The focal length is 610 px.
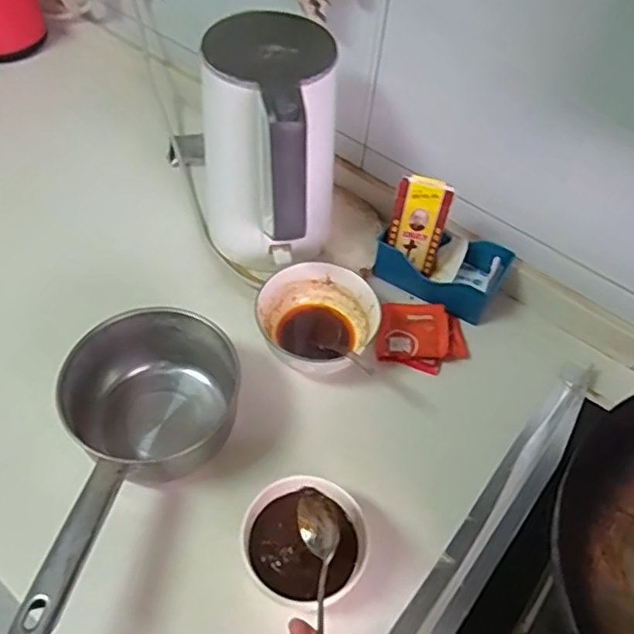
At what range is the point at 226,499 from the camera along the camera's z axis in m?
0.56

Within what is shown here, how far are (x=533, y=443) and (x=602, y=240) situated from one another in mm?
230

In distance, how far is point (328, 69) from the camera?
1.811 ft

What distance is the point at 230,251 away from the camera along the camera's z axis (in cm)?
70.8

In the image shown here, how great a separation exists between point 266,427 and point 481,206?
352 millimetres

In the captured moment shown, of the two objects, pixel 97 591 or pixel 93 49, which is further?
pixel 93 49

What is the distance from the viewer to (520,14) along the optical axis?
59.1cm

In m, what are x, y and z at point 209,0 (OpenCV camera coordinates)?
(-0.136, -0.400, 0.772)

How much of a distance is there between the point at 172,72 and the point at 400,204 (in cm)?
44.9

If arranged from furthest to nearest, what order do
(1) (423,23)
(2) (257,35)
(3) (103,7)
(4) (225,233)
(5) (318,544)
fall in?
(3) (103,7) → (4) (225,233) → (1) (423,23) → (2) (257,35) → (5) (318,544)

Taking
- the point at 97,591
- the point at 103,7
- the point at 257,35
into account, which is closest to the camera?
the point at 97,591

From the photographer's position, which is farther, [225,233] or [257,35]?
[225,233]

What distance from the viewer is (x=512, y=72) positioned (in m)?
0.62

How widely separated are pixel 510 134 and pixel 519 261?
0.14m

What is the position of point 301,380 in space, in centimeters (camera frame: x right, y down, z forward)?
(-1.5, 6.2, 60.3)

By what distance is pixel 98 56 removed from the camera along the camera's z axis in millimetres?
921

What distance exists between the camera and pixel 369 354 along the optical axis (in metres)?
0.66

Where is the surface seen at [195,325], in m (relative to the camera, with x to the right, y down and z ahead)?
(-0.118, 0.009, 0.593)

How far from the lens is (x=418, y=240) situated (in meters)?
0.68

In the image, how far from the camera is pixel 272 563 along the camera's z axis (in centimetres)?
50.5

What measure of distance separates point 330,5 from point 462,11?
0.13m

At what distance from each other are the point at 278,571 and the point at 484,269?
398mm
